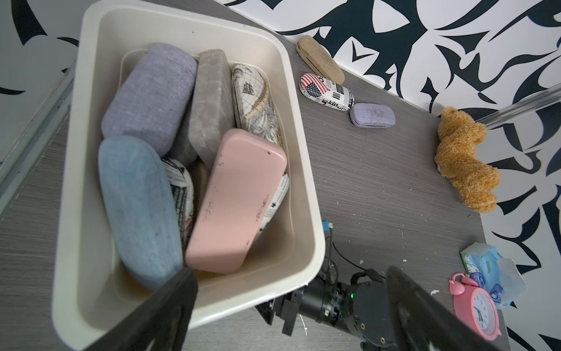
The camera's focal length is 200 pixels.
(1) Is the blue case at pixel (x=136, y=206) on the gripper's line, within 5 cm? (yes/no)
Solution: No.
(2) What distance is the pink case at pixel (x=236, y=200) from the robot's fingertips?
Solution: Approx. 10.4 cm.
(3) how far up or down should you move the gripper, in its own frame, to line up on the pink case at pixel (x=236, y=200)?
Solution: Down: 2.1 cm.
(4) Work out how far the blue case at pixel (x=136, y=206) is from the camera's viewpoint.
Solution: Approx. 14.7 cm.
